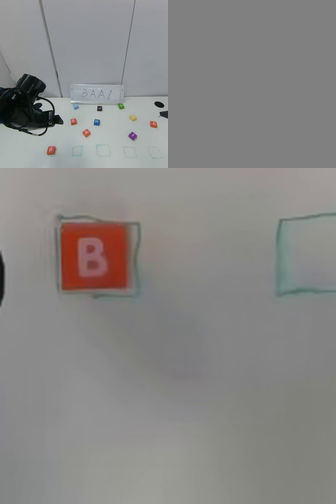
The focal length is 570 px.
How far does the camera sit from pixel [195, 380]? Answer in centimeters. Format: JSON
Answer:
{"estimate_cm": 30.0}
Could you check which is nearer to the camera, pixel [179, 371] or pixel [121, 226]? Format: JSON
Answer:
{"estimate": "pixel [121, 226]"}
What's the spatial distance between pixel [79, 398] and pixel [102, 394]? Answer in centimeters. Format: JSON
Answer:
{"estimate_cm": 1.2}
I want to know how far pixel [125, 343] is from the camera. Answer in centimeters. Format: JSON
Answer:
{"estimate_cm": 28.7}
